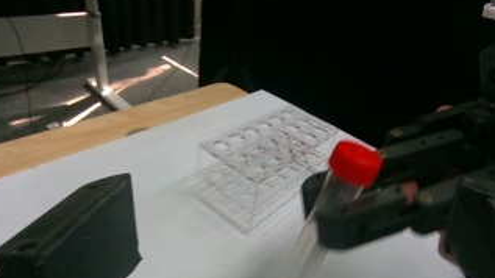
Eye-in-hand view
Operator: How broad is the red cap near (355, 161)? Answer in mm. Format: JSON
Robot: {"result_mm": 21}
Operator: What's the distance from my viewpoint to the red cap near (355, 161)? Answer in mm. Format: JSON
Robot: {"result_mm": 137}
